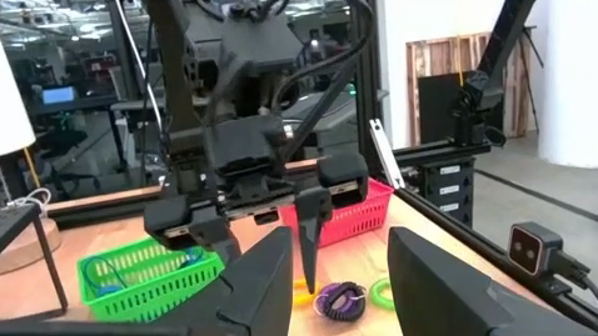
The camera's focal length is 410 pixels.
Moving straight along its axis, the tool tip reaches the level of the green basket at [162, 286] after 0.285 m.
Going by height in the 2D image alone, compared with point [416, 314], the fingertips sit higher.
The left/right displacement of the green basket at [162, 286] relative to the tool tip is 0.166 m left.
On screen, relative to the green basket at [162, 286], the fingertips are higher.
